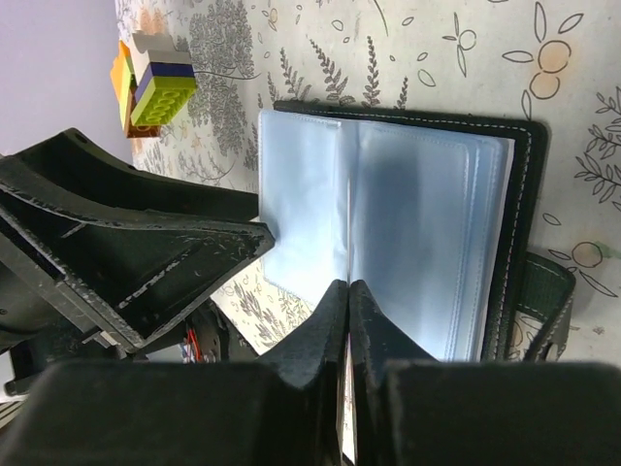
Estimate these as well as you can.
What depth would a depth sensor at the camera report for the spot at (x=236, y=315)?
(A) 28.9 inches
(B) 3.5 inches
(C) 14.3 inches
(D) 7.0 inches
(C)
distance from the spot at (x=236, y=315) to the spot at (x=327, y=326)?
(A) 7.3 inches
(B) 10.9 inches
(B)
At what distance from the camera does the spot at (x=24, y=104) appear?
(A) 45.8 inches
(B) 22.9 inches
(B)
How much distance separates the camera from the spot at (x=30, y=220)?
(A) 5.2 inches
(B) 7.4 inches
(C) 3.7 inches
(D) 10.3 inches
(B)
